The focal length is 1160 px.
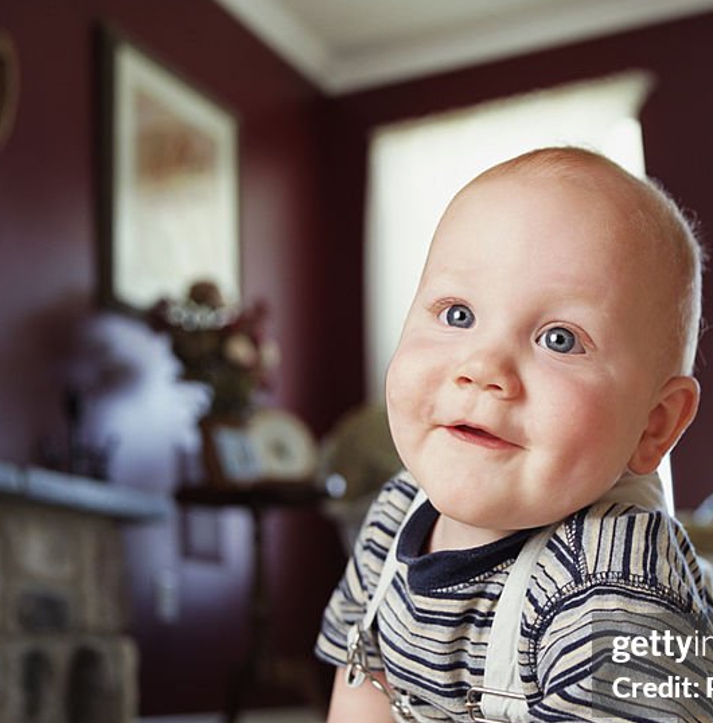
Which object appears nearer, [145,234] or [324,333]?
[145,234]

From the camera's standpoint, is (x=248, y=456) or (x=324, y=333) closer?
(x=248, y=456)

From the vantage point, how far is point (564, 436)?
686 mm

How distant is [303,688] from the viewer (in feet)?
10.7

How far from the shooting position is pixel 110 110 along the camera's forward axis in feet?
11.9

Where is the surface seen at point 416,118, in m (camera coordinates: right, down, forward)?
(0.25, -1.00, 4.83)

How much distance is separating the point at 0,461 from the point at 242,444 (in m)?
0.73

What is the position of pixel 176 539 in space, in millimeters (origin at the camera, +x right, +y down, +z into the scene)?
(-554, 556, 3629)

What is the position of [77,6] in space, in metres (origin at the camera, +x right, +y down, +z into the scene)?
(-0.82, -1.06, 3.62)

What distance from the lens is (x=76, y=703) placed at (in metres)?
2.64

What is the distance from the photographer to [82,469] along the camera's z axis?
3080 millimetres

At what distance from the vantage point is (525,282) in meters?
0.72

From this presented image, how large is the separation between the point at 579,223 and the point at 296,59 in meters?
4.27

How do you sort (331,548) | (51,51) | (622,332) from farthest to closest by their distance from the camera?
(331,548), (51,51), (622,332)

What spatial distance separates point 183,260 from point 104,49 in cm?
68

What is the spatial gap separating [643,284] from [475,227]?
4.5 inches

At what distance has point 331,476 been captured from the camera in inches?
128

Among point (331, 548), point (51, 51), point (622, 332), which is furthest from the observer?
point (331, 548)

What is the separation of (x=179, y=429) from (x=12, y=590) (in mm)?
1285

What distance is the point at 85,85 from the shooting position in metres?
3.59

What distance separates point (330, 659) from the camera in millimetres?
937

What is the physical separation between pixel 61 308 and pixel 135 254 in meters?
0.41

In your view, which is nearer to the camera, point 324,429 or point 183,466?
point 183,466
